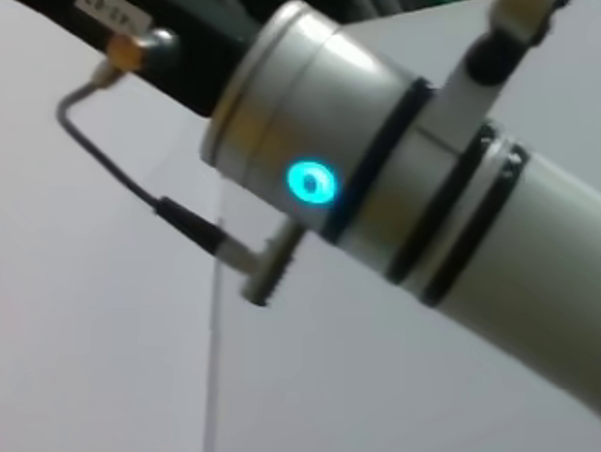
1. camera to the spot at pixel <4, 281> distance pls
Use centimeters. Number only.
74.5
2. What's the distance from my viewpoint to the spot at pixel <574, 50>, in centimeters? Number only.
103.4
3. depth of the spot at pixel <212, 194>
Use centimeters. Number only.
108.2
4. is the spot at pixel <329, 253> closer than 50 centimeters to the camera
No.
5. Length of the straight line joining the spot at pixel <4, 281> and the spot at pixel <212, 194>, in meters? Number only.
0.359
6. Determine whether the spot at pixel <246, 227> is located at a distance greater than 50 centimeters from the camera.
Yes.
